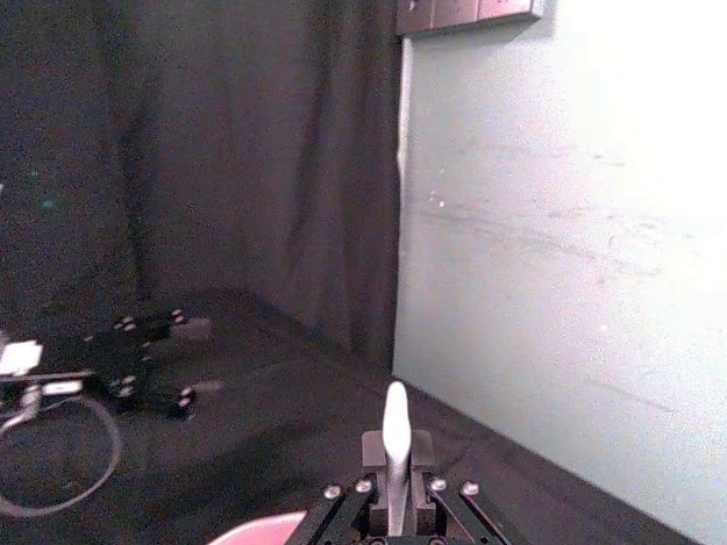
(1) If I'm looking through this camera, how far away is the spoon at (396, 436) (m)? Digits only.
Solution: 0.145
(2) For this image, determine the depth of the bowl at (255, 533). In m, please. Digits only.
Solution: 0.280
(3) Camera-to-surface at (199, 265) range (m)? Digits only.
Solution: 0.839
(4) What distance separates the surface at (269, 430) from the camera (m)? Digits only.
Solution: 0.472
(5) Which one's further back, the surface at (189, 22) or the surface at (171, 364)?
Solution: surface at (189, 22)
